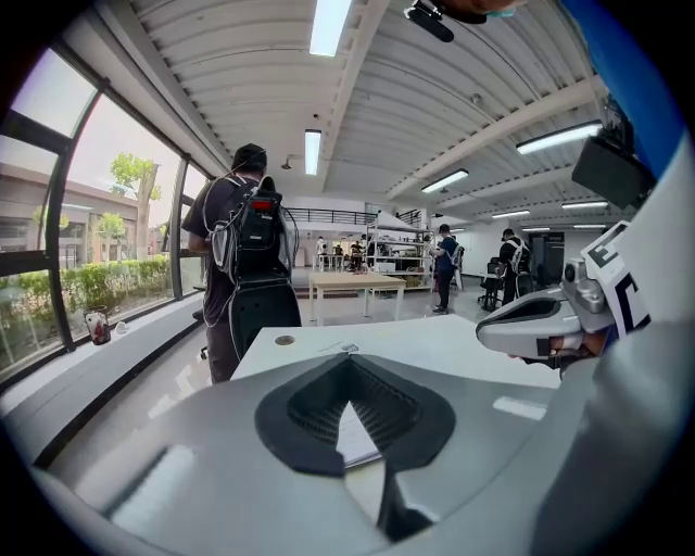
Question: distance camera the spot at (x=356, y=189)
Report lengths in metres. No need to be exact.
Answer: 4.3

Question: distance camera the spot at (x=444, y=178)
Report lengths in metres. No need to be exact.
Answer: 2.6

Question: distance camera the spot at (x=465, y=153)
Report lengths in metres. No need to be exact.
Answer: 1.9

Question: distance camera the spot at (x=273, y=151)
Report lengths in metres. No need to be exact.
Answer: 2.4

